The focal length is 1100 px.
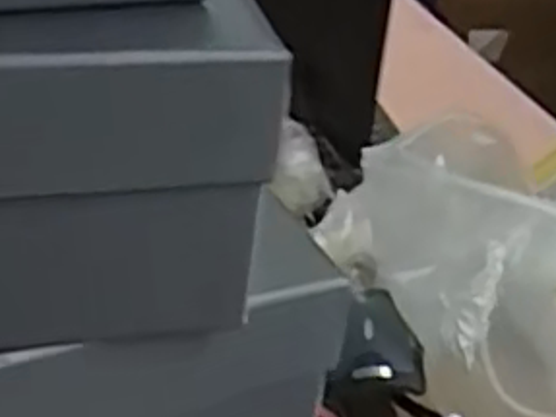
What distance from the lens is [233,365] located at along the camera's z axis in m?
0.365

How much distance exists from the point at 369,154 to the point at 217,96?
14.85 inches

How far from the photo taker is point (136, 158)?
29.3 cm

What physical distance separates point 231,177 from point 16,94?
2.53 inches

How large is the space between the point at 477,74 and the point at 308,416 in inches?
30.26

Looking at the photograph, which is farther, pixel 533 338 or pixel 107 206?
pixel 533 338

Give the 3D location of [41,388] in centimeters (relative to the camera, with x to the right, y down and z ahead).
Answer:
(-7.2, 5.5, 33.4)

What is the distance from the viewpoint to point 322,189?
104.0 cm

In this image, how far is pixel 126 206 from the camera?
302 millimetres

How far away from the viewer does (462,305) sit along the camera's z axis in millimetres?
672

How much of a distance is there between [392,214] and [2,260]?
1.322ft

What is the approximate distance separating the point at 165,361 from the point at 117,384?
0.017m

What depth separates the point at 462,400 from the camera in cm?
71.3

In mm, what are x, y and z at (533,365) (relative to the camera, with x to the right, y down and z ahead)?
(161, 99, 696)

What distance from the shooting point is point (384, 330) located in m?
0.716

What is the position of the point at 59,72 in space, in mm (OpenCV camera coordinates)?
(-55, -34, 275)

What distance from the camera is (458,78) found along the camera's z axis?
109.9 cm

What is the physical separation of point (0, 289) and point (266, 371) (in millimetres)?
106

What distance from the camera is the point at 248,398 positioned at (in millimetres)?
380
